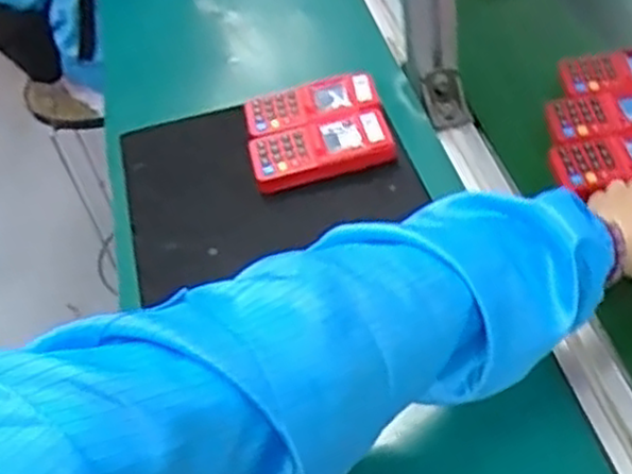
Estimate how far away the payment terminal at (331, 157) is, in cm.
70.6
